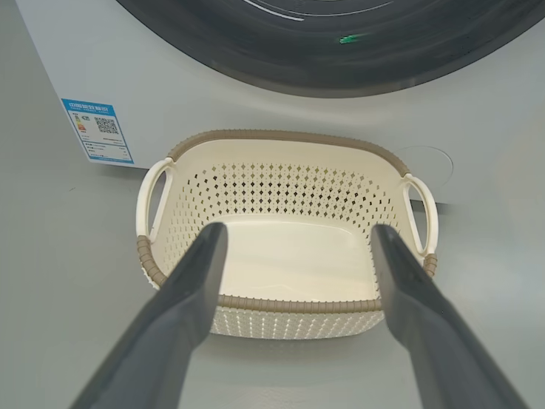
In terms of depth, which comes first from the camera: point <6, 92> or point <22, 180>?
A: point <6, 92>
B: point <22, 180>
Answer: B
What's the range from the camera to point <322, 285>?
A: 16.1 centimeters
B: 47.0 centimeters
C: 23.0 centimeters
D: 32.9 centimeters
Answer: B
Does point <268, 128> fall at a range of less than 30 centimeters from the camera?
A: Yes
B: No
Answer: B
Could you estimate how far point <95, 252> is from the camera?
A: 49.3 centimeters
B: 23.8 centimeters
C: 102.3 centimeters
Answer: A
depth from camera for point <166, 92>
A: 43.9 centimeters
B: 10.7 centimeters
C: 21.7 centimeters
Answer: A
I want to know how far point <410, 403> is from the camera.
A: 38.9 centimeters
B: 20.2 centimeters
C: 74.9 centimeters
Answer: A
Report the point-to-point distance between point <410, 403> and point <268, 128>.
A: 36.1 centimeters
B: 18.1 centimeters
C: 72.2 centimeters
Answer: A
